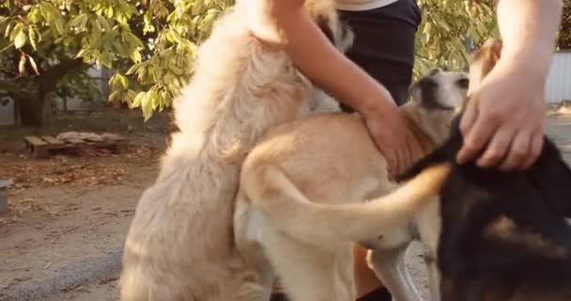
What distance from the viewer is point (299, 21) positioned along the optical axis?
2008 millimetres

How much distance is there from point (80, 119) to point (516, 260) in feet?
35.2

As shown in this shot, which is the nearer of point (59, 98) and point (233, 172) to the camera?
point (233, 172)

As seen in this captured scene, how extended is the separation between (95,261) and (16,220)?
1263 millimetres

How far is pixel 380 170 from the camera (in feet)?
6.78

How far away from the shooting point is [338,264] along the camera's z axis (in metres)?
1.97

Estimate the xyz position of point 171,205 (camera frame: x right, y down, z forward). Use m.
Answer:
(-0.30, 0.14, 2.08)

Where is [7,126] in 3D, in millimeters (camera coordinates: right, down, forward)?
(-3842, -330, 10938)

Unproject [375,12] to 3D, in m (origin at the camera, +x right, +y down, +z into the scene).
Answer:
(0.28, -0.43, 2.45)

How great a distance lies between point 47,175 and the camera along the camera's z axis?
7.09 metres

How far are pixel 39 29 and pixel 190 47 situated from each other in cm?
152

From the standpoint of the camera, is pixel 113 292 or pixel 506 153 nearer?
pixel 506 153

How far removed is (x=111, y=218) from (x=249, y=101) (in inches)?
139

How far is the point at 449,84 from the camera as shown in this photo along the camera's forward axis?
2.27 meters

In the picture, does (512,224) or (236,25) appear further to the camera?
(236,25)

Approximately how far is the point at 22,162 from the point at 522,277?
23.4 ft

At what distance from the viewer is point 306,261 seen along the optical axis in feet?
6.32

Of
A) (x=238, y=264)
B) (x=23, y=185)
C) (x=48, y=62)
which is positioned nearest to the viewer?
(x=238, y=264)

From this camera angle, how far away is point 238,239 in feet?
6.73

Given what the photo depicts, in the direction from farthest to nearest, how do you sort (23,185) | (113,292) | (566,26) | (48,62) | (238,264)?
(566,26) > (48,62) > (23,185) > (113,292) > (238,264)

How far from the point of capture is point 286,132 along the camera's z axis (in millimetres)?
2064

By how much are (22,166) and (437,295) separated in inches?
251

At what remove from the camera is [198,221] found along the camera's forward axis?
2055mm
